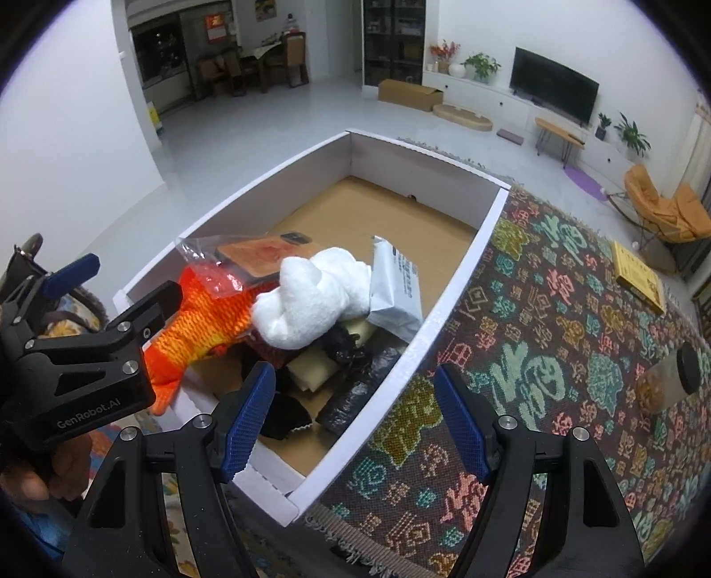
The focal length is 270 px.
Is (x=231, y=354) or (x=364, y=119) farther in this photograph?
(x=364, y=119)

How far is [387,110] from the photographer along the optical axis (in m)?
2.18

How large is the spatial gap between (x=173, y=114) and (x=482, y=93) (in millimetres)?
4289

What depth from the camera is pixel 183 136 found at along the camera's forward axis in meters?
2.21

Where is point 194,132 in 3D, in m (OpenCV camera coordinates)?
(-1.697, -1.743, 2.218)

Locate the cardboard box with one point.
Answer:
(462, 263)

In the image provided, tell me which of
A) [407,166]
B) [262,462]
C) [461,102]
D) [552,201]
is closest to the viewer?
[262,462]

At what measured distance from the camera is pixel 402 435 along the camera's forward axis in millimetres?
250

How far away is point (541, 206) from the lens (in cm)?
47.0

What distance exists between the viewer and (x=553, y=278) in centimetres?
36.0

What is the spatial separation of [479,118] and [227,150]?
2312mm

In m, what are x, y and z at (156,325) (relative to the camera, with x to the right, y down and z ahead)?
(-0.095, 0.015, 0.108)

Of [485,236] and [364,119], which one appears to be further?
[364,119]

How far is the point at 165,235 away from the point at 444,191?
4.750ft

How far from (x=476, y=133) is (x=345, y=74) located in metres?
2.71

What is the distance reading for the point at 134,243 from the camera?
1223 mm

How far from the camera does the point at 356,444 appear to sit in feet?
0.54

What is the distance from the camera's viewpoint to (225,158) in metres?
1.72
